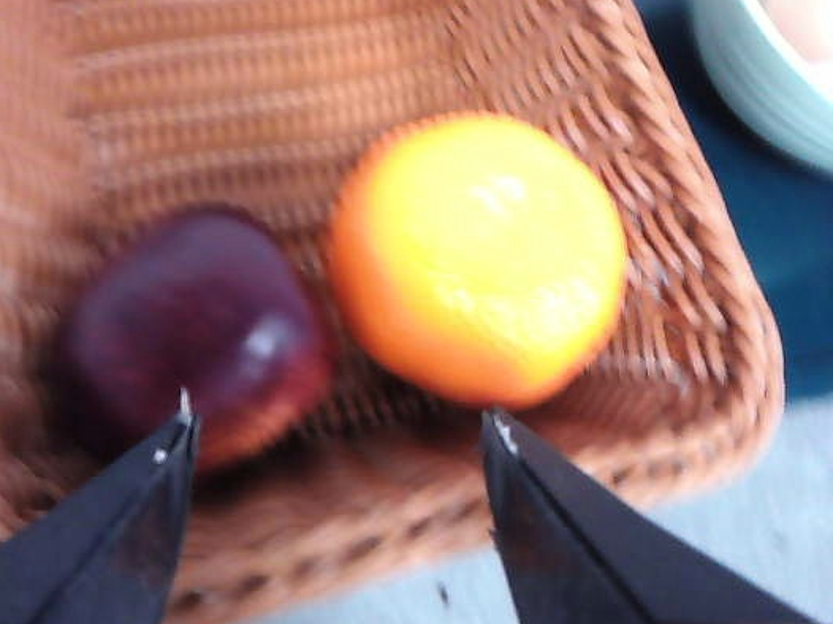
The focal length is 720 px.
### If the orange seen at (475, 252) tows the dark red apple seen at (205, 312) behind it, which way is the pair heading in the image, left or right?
right

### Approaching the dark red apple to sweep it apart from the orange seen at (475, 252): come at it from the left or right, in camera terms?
right

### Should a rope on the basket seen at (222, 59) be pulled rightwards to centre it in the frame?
yes

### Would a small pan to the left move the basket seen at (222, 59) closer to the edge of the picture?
no

